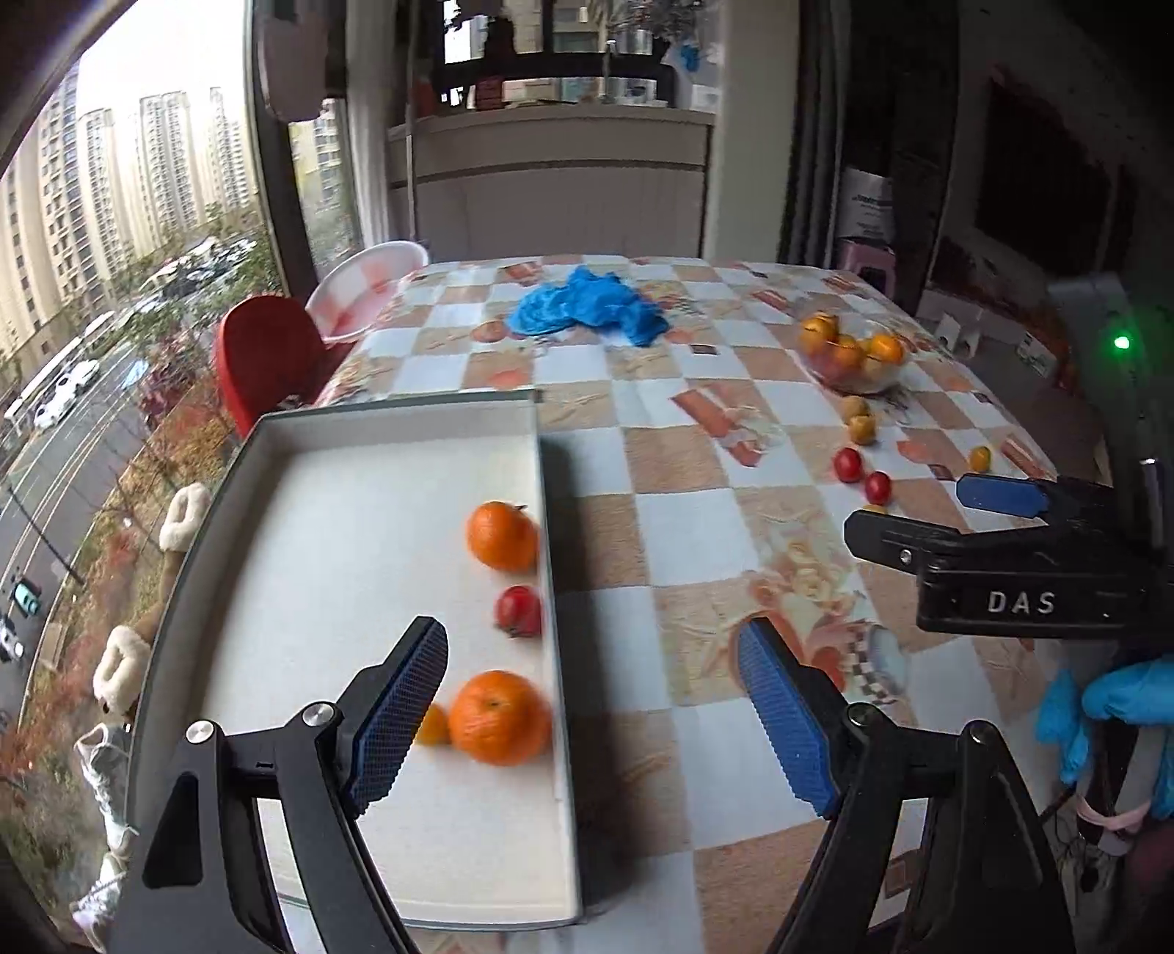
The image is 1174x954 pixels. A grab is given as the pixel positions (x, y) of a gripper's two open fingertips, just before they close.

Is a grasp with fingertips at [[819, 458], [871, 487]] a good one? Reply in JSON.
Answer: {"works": false, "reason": "blocked"}

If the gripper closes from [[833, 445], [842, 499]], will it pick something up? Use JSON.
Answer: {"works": true}

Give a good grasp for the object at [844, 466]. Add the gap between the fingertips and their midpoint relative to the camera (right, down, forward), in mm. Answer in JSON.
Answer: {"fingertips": [[814, 476], [871, 467]], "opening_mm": 57, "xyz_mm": [179, -22, 285]}

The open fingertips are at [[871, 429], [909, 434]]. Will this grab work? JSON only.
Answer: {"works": false, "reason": "misses"}

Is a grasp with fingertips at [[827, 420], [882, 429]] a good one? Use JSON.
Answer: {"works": true}

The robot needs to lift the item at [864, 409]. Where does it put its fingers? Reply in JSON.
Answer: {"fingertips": [[834, 422], [878, 431]]}

